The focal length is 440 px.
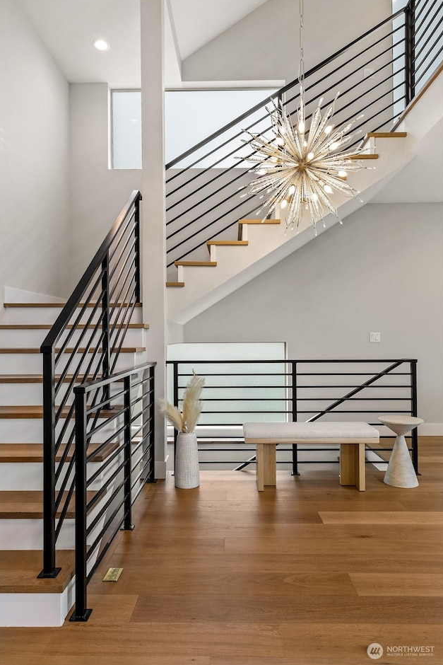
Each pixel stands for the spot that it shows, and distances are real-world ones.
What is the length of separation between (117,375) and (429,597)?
1.64 meters

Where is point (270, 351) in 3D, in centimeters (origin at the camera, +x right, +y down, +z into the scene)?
(55, 22, 503)

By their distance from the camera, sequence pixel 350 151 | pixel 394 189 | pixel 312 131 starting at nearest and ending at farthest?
pixel 312 131
pixel 350 151
pixel 394 189

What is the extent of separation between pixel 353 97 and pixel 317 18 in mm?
942

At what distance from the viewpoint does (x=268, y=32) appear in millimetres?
4841

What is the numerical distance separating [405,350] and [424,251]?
1.12 meters

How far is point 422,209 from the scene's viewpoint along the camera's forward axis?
16.1ft

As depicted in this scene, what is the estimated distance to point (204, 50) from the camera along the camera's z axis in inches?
190

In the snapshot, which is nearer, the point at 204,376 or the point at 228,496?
the point at 228,496

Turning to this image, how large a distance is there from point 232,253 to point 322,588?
2.56 meters

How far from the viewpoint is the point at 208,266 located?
367cm

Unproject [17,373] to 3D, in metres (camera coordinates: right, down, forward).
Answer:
(-1.30, 0.26, 2.82)

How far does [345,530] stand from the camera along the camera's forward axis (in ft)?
7.87

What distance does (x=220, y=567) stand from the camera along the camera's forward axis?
201cm

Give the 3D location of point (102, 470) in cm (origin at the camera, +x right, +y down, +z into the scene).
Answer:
(-57, 67, 214)

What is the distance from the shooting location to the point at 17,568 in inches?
67.1

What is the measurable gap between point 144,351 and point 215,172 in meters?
2.52

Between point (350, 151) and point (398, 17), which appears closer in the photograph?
point (350, 151)

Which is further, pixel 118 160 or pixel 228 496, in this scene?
pixel 118 160

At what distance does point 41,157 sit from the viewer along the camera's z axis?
13.1ft

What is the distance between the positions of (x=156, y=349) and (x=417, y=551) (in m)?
2.13

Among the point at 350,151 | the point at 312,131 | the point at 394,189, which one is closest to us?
the point at 312,131

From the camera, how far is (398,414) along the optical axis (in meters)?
4.90
